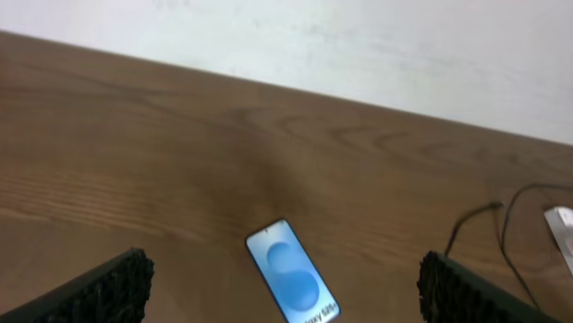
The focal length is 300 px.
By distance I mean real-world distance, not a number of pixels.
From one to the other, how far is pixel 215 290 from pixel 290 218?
15.4 cm

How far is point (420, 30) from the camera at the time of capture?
527 millimetres

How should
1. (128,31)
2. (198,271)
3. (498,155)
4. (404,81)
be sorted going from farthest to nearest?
(498,155), (404,81), (128,31), (198,271)

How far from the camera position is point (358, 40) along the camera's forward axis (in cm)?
55.1

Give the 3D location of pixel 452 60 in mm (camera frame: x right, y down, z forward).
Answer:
(320, -194, 572)

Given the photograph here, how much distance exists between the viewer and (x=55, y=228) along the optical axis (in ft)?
1.338

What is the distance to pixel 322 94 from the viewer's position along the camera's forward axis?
660 millimetres

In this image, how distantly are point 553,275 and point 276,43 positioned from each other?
2.145ft

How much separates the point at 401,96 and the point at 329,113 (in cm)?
16.7

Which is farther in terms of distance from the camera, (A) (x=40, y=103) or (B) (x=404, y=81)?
(B) (x=404, y=81)

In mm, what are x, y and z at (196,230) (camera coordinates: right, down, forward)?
(-134, 103, 446)

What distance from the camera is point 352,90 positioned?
646 millimetres

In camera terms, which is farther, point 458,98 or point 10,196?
point 458,98

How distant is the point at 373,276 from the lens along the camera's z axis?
46.5cm

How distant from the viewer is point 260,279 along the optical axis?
0.428 meters

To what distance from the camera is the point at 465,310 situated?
0.072m

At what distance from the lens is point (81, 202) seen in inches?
17.03

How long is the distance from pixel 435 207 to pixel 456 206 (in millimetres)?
46

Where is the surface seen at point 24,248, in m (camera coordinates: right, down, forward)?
(-0.340, 0.113, 0.387)

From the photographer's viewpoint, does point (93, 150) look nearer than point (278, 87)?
Yes

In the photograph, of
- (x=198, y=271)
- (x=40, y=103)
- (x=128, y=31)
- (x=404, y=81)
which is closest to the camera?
(x=198, y=271)

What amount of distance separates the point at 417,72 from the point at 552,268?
1.434 feet

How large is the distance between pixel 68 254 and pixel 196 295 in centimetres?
17.6
